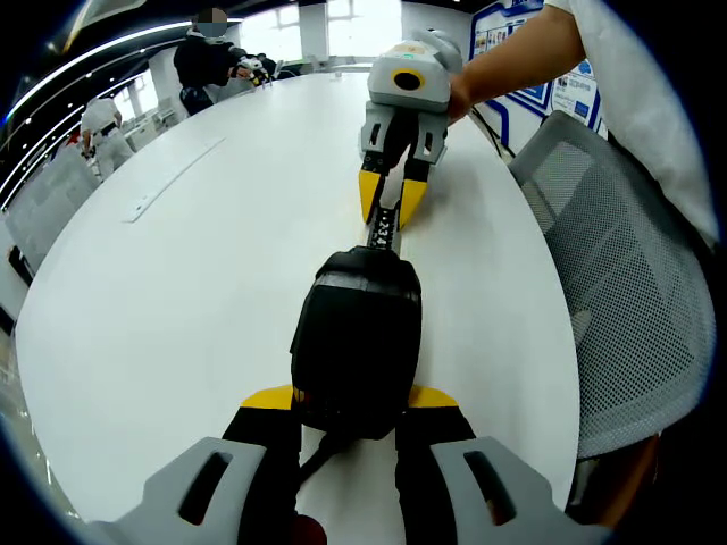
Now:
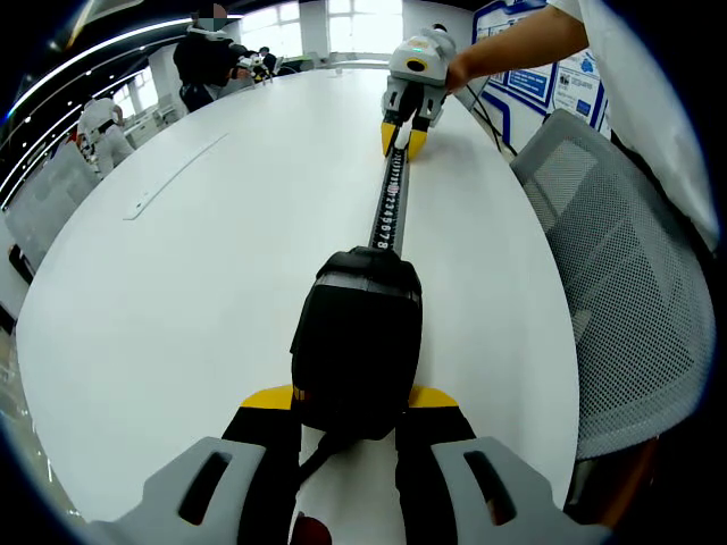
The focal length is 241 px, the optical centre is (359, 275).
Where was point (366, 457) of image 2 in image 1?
[365, 457]
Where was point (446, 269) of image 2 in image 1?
[445, 270]
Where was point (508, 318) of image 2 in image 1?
[507, 318]
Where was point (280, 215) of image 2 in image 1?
[279, 217]
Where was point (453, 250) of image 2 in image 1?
[452, 251]
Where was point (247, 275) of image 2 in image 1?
[246, 276]
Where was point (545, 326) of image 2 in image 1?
[544, 325]
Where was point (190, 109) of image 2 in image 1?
[190, 112]
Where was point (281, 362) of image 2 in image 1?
[280, 362]
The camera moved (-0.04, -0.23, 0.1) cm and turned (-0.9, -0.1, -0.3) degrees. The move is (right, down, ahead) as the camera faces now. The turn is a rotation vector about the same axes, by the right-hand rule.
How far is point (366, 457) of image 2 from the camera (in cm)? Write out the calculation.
Same point in image 1: (365, 457)
Lens distortion: too large to triangulate
Depth by eye ≈ 11.2 cm
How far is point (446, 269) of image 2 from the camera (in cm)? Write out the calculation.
Same point in image 1: (445, 270)
Lens distortion: small
Corrected for the turn = (445, 270) rotated by (0.9, 0.1, 0.3) degrees = (446, 267)
Shift in y = 267 − 269 = -2 px, too small to triangulate
Depth by eye ≈ 19.3 cm
